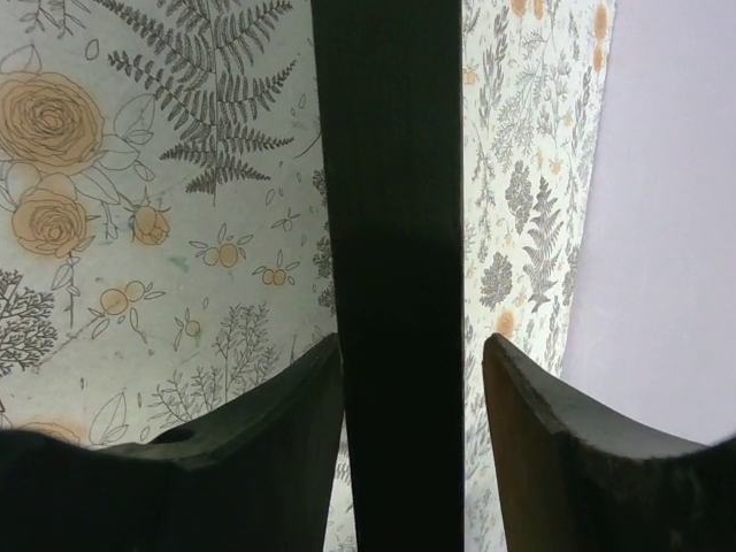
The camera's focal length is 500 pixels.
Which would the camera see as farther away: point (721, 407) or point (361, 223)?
Point (721, 407).
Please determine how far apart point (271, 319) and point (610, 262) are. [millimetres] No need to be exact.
483 millimeters.
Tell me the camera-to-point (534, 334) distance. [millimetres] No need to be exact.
573 millimeters.
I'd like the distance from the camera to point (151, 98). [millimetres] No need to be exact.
239 millimeters.
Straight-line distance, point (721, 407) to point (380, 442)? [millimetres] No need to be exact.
576 millimeters.
